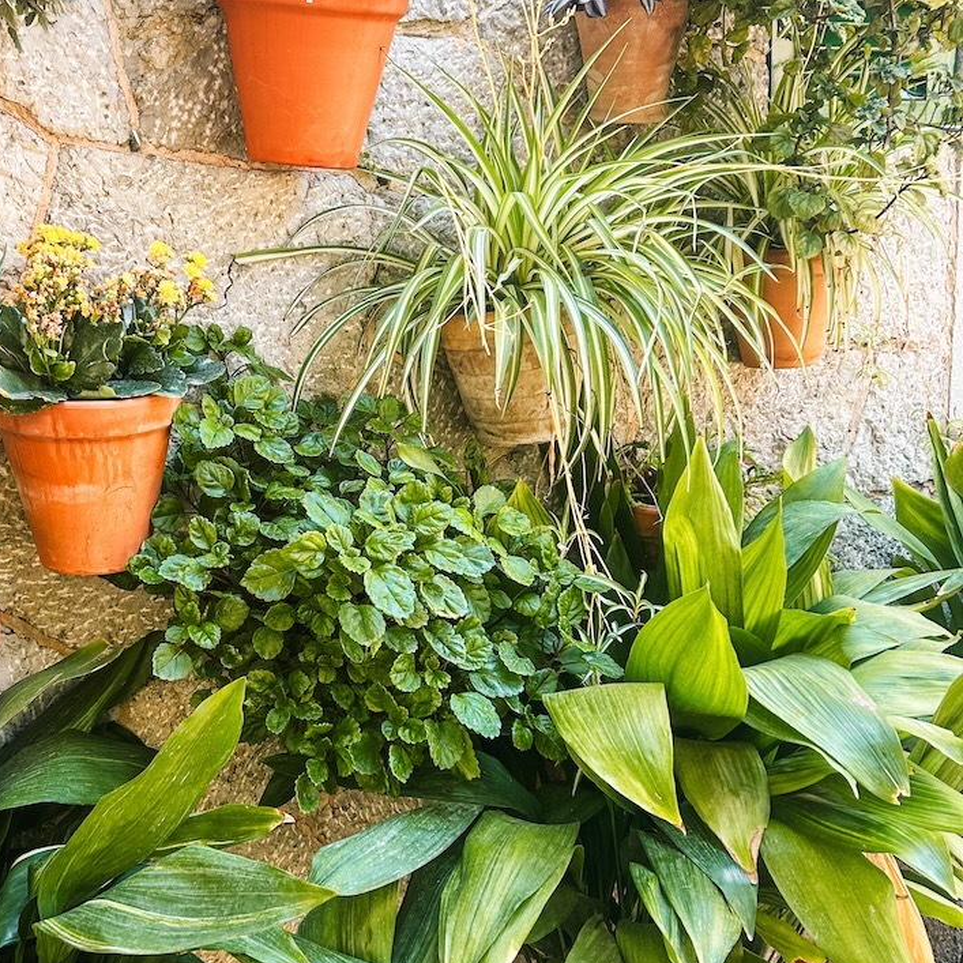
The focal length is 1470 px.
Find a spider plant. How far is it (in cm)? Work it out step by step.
Position in the image: (546, 258)
Endpoints: (244, 258), (749, 286)
Apparent size = √((749 − 244)² + (286 − 258)²) = 506 px
Physical size ≈ 54.0 cm
Depth = focal length × physical size ÷ apparent size = 1470 × 54.0 ÷ 506 = 156.9 cm
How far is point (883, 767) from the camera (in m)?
1.307
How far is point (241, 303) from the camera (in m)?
1.652
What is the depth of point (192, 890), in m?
1.207
